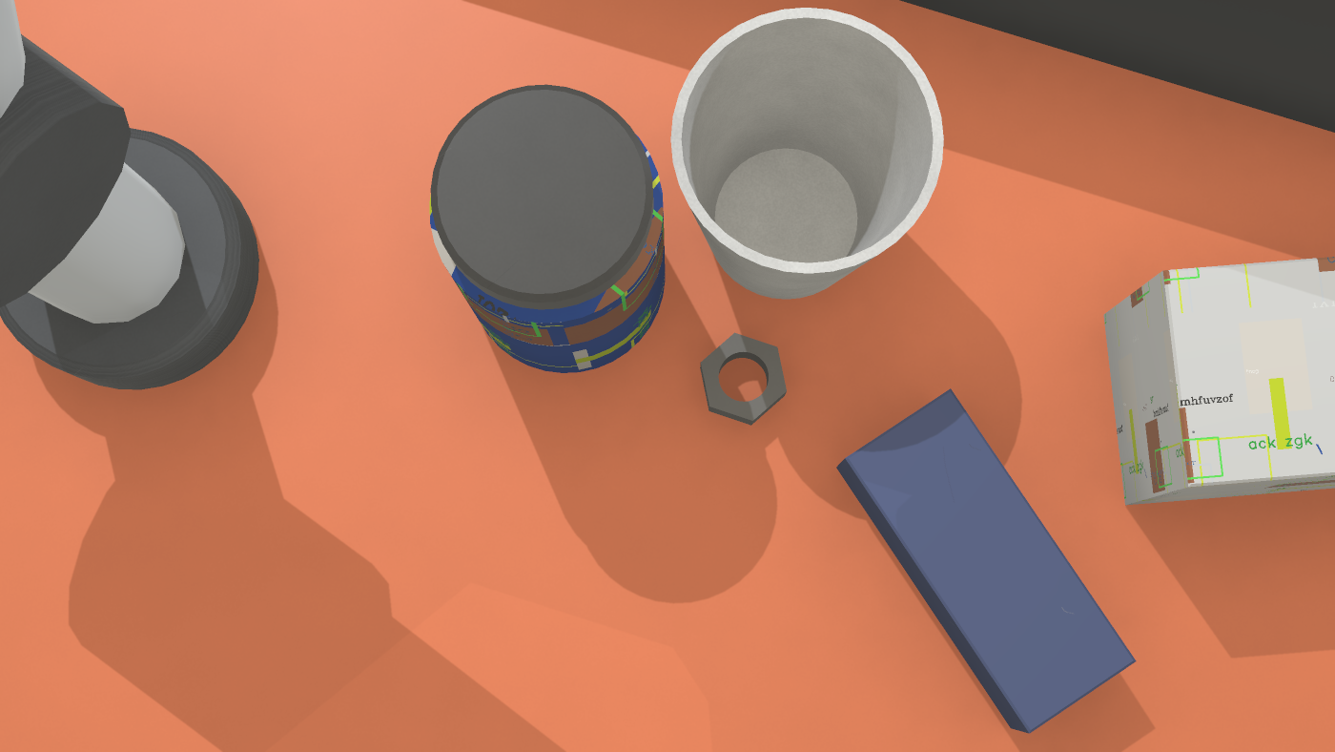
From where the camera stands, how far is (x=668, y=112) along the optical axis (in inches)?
25.53

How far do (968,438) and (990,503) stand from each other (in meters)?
0.021

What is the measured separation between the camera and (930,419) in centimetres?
59.9

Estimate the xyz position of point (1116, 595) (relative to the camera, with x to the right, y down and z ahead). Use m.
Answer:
(0.147, 0.072, 0.626)

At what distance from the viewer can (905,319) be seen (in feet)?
2.095

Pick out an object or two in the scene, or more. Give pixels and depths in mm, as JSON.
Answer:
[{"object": "block", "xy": [985, 564], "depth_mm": 593}, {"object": "jar", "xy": [551, 226], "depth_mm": 513}]

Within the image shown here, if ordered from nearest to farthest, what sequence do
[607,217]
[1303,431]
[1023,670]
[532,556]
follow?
[607,217], [1303,431], [1023,670], [532,556]

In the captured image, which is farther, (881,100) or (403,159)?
(403,159)

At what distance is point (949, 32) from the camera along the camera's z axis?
652 mm

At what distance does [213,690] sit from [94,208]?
199 millimetres

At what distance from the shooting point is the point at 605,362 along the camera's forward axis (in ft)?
2.053

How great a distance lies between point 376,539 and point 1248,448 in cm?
27.7

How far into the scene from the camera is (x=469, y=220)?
513mm

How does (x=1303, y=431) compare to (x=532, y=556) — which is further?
(x=532, y=556)

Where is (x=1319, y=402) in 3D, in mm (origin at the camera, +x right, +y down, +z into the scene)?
(189, 8, 554)

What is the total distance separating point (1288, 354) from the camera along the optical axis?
21.89 inches

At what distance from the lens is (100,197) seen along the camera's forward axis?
486 millimetres

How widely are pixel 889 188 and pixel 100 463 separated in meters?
0.274
